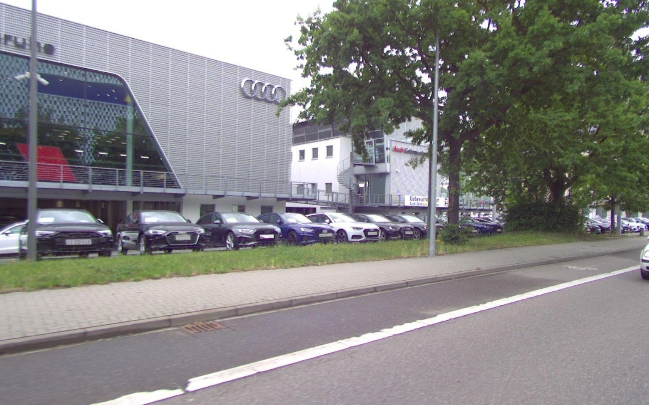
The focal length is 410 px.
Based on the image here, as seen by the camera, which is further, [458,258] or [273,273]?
[458,258]

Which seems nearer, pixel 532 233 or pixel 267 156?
pixel 532 233

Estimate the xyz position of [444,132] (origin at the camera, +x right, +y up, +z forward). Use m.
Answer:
(4.55, 2.54, 15.87)

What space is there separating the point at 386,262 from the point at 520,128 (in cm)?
1104

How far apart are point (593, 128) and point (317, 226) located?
17816 millimetres

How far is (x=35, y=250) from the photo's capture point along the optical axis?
9.18 m

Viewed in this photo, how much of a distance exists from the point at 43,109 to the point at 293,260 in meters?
86.9

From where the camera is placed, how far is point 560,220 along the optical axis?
969 inches

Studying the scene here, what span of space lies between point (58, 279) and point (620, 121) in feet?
76.7

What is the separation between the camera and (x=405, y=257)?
12221 mm

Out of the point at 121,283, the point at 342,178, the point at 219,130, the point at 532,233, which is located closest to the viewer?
the point at 121,283

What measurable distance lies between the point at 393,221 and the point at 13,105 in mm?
83201

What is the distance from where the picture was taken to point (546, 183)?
23.9 meters

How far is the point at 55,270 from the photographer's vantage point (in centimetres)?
775

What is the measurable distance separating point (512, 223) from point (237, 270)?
21.8 m

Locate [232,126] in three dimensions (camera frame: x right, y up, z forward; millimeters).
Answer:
(-6740, 5367, 30263)

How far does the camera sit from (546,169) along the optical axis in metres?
24.8

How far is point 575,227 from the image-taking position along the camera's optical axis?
24.2 m

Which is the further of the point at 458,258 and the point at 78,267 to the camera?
the point at 458,258

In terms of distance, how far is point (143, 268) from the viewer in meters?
8.21

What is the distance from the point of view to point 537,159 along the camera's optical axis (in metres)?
23.4

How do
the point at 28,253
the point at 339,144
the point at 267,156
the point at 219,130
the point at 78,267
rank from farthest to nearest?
the point at 339,144, the point at 267,156, the point at 219,130, the point at 28,253, the point at 78,267

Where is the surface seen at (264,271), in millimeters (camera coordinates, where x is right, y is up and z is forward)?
(-1305, -1446, 8924)
